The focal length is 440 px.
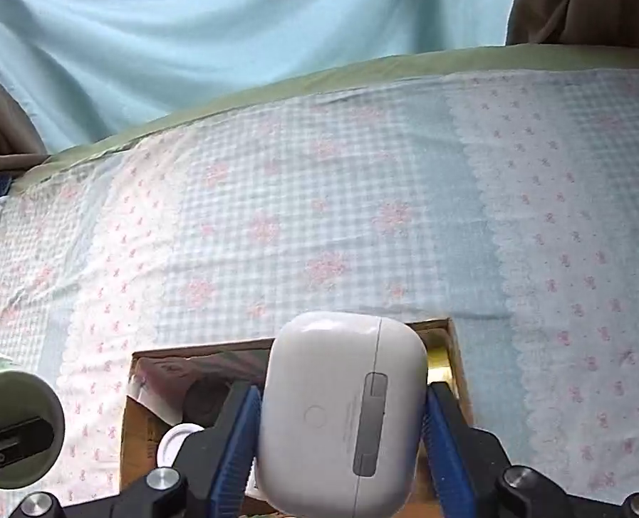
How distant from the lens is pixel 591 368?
0.372 meters

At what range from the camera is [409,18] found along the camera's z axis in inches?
33.35

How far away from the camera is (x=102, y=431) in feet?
1.574

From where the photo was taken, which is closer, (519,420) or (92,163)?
(519,420)

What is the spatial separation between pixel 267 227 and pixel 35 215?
1.890ft

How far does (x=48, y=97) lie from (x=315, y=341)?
1261 millimetres

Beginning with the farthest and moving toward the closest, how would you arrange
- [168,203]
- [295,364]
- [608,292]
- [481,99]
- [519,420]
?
[168,203]
[481,99]
[608,292]
[519,420]
[295,364]

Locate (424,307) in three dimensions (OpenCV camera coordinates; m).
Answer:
(0.113, 0.051, 0.458)

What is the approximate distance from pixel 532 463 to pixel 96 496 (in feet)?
1.644

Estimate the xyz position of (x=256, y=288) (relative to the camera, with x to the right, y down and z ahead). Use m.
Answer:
(-0.077, 0.036, 0.532)

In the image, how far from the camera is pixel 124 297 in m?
0.587

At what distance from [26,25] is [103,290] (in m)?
0.776

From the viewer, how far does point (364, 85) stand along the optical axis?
2.248 ft

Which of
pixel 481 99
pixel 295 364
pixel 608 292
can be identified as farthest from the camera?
pixel 481 99

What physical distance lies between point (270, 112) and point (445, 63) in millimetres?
308

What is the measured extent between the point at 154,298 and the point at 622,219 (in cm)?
61.9

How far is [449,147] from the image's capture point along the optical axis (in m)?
0.567

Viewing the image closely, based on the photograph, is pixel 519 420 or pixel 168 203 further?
pixel 168 203

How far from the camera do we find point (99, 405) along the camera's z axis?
501mm

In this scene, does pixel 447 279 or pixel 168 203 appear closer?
pixel 447 279

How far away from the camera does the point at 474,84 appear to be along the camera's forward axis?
2.026ft

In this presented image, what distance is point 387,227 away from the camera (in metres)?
0.526

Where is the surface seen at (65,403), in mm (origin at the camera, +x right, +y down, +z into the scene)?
(-361, 197, 517)
